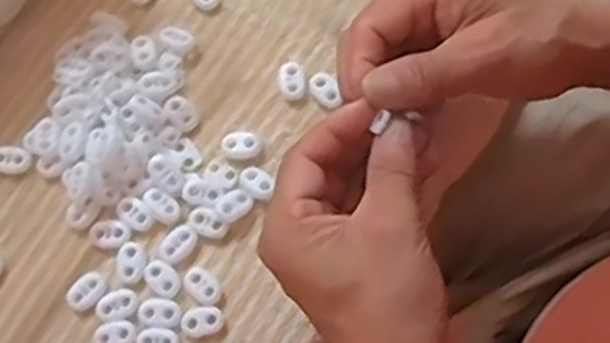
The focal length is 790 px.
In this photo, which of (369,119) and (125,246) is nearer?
(369,119)

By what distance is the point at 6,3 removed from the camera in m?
0.450

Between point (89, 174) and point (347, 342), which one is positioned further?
point (89, 174)

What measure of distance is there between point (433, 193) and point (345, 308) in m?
0.134

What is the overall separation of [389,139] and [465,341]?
0.464 feet

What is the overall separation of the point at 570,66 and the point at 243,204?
0.605ft

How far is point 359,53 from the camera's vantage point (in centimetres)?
36.9

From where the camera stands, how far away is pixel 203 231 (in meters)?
0.430

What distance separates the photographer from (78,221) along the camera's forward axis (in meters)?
0.436

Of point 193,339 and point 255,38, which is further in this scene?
point 255,38

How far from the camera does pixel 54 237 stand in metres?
0.445

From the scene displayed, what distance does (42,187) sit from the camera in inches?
17.82

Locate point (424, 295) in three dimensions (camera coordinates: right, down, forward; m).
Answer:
(0.050, 0.052, 0.326)

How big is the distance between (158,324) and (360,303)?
0.452 feet

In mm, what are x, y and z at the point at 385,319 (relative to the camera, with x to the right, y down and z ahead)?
(33, 61, 321)

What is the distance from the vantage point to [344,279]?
1.080ft

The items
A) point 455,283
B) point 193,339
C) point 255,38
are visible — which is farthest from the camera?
point 455,283

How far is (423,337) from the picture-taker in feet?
1.061

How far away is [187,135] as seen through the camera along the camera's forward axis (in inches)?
17.69

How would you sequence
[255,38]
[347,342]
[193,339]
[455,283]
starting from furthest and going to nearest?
[455,283] > [255,38] > [193,339] > [347,342]

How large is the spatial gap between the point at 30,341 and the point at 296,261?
175mm

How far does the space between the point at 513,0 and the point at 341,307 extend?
0.163 meters

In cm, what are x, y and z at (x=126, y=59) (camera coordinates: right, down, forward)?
(-10.1, -6.4, 45.9)
